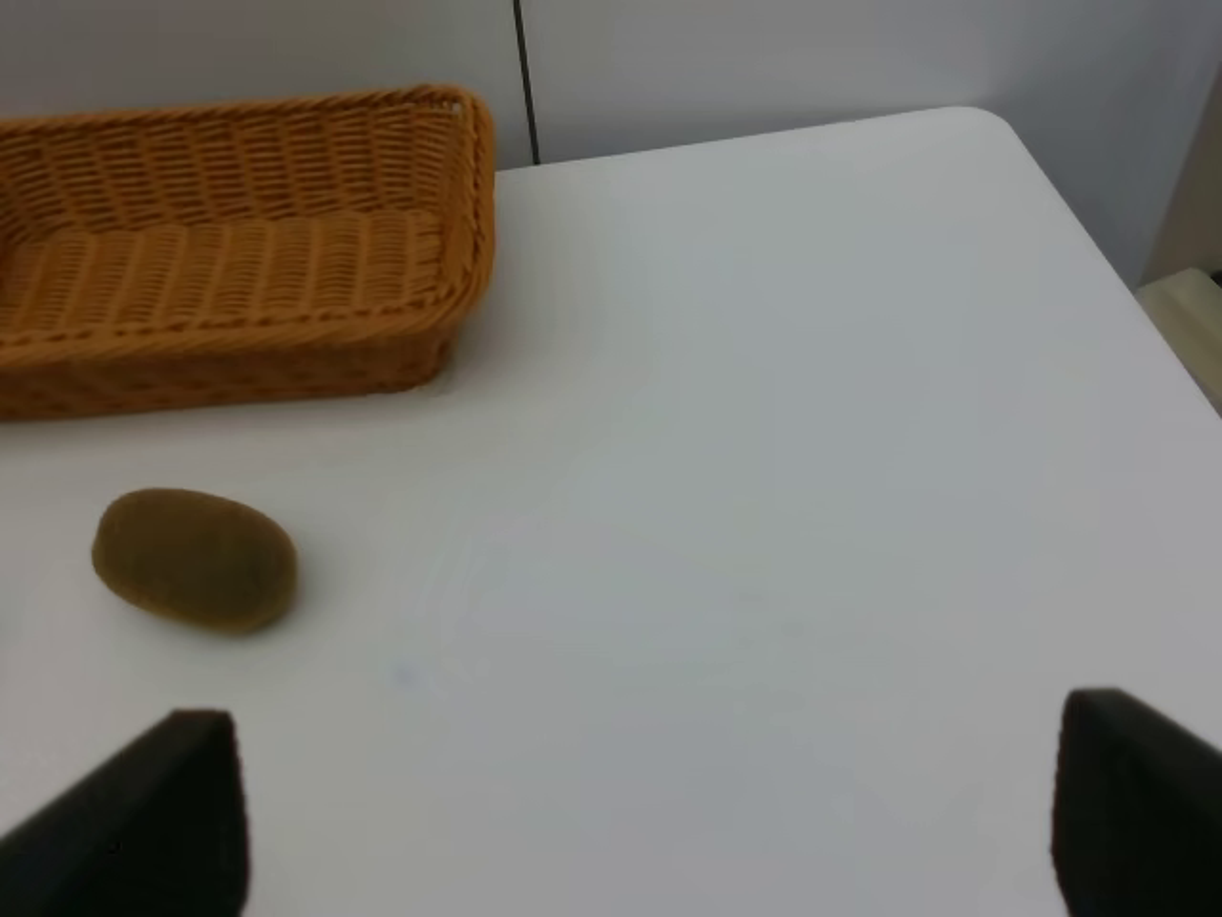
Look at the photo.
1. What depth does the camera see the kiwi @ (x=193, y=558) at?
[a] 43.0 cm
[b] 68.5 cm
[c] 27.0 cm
[a]
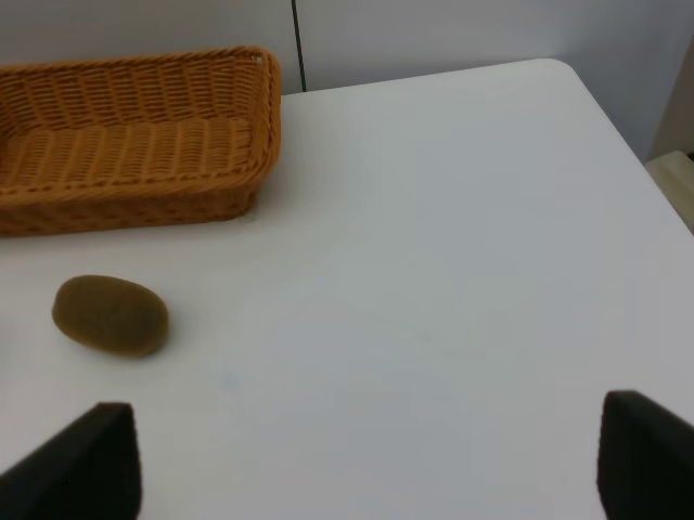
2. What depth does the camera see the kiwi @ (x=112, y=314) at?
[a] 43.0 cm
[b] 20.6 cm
[a]
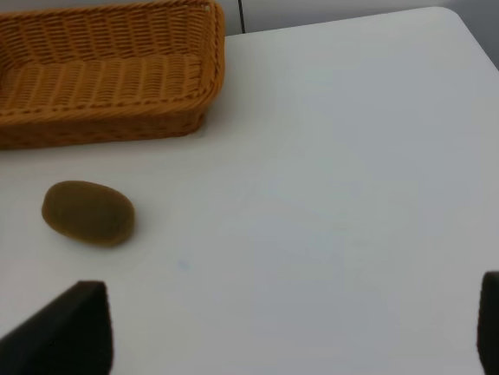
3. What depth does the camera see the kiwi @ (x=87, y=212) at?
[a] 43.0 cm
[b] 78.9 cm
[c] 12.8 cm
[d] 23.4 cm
[a]
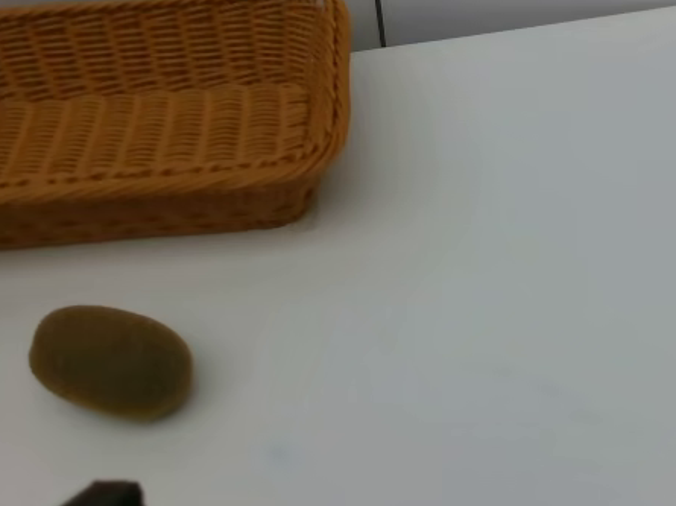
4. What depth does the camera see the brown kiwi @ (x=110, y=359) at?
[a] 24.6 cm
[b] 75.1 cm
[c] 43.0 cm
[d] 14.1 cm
[c]
